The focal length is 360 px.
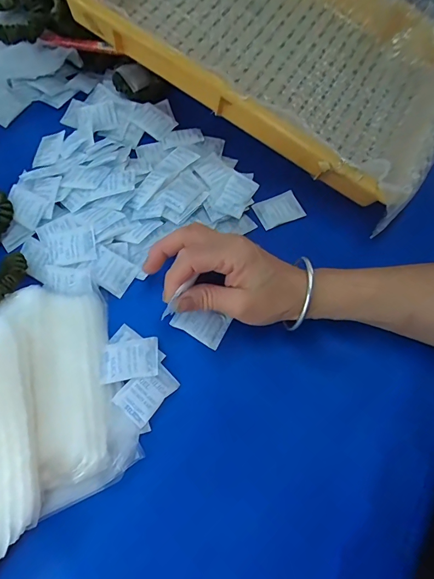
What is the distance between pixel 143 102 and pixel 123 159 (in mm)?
94

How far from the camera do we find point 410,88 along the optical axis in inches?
16.46

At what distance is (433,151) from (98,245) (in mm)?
327

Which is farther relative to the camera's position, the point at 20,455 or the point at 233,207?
the point at 233,207

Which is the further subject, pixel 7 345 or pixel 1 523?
pixel 7 345

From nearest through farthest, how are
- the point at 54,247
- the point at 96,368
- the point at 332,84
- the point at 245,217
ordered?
the point at 96,368
the point at 54,247
the point at 245,217
the point at 332,84

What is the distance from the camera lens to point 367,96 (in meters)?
0.418

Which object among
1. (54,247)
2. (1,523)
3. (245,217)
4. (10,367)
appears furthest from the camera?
(245,217)

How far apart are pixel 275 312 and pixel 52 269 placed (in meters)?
0.202

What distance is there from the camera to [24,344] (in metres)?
0.279

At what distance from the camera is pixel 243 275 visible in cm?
26.7

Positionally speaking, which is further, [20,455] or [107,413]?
[107,413]

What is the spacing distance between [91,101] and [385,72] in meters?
0.348

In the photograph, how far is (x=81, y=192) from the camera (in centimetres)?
35.5

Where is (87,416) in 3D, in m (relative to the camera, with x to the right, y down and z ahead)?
(-0.098, 0.097, 0.278)

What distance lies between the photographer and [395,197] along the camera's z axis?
12.83 inches

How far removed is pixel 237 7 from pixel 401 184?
286 millimetres

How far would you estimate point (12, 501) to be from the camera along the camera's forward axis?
0.236m

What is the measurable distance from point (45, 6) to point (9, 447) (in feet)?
1.466

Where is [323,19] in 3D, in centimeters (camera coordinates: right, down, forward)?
(12.8, -32.6, 44.0)

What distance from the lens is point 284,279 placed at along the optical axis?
0.891ft

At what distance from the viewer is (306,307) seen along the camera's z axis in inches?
11.23

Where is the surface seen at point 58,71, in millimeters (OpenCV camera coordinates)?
(-191, -264, 441)
